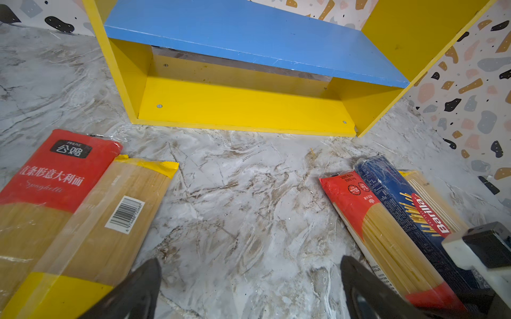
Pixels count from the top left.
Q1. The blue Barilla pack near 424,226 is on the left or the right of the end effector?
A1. right

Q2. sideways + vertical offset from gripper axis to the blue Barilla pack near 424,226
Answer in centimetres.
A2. right: 29.7, down: 13.1

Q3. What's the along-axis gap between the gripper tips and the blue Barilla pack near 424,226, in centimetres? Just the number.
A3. 16.5

